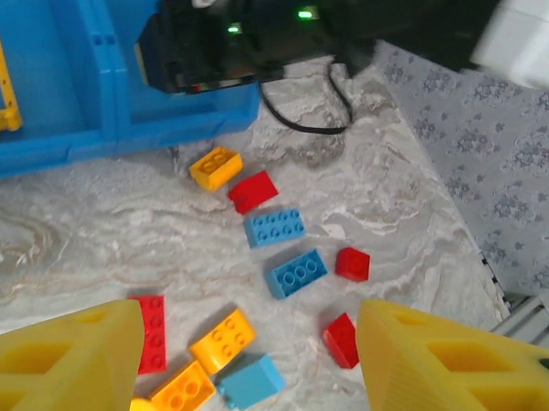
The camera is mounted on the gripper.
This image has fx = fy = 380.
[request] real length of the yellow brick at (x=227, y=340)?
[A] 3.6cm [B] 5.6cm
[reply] [B] 5.6cm
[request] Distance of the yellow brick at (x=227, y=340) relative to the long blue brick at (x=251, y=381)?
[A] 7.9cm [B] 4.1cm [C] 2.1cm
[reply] [B] 4.1cm
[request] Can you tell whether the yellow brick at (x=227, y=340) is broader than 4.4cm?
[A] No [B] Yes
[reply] [A] No
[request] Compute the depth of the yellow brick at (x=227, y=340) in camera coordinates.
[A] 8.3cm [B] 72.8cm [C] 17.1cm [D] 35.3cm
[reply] [D] 35.3cm
